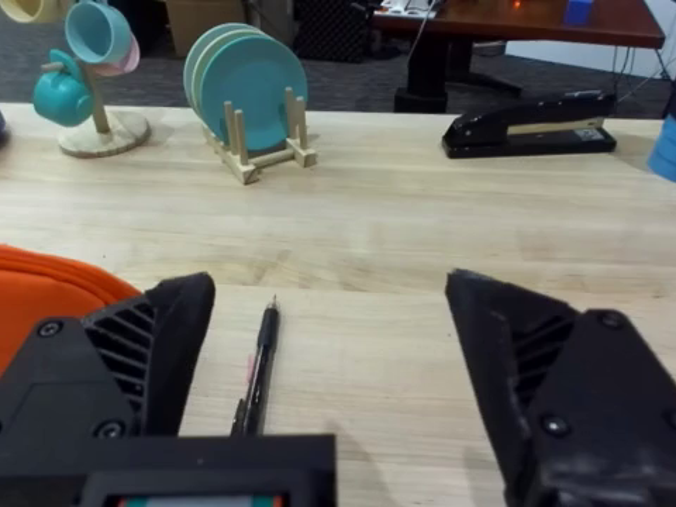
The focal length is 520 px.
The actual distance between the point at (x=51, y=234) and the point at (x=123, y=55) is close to 19.3 cm.
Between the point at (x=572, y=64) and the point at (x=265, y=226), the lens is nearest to the point at (x=265, y=226).
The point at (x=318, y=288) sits 40.5 cm from the camera.
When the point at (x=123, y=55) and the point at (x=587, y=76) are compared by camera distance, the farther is the point at (x=587, y=76).
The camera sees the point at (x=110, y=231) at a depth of 45.8 cm.
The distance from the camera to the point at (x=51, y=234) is 45.4 cm.
